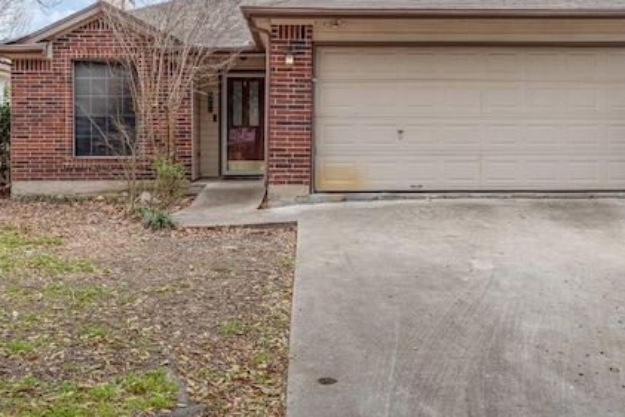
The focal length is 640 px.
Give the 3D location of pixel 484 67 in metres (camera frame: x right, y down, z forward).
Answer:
(2.47, -2.02, 9.00)

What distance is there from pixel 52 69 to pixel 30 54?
437 millimetres

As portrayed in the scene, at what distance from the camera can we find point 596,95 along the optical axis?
8.92m

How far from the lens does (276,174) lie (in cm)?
910

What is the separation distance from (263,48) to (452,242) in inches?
237

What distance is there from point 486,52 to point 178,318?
248 inches

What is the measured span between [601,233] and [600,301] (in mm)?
2588

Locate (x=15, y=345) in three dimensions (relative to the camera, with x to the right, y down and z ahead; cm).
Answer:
(-181, 83, 411)

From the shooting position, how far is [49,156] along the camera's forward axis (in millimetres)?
11504

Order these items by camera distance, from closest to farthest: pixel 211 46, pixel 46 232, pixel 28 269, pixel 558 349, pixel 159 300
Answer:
1. pixel 558 349
2. pixel 159 300
3. pixel 28 269
4. pixel 46 232
5. pixel 211 46

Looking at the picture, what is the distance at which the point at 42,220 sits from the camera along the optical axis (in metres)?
9.31

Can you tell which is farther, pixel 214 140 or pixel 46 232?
pixel 214 140

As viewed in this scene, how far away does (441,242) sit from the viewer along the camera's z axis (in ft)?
22.4

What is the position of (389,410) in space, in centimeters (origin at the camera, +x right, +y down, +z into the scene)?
(38, 99, 322)

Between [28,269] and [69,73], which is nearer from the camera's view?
[28,269]

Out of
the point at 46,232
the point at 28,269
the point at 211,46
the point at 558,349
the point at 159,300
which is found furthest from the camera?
the point at 211,46

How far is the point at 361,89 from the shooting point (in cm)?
914

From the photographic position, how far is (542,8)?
8.38 metres

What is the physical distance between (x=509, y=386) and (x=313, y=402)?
1.05 m

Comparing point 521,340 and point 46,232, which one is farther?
point 46,232

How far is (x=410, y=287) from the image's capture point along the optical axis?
529 centimetres

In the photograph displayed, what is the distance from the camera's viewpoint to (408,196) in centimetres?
910

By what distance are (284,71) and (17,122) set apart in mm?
5361
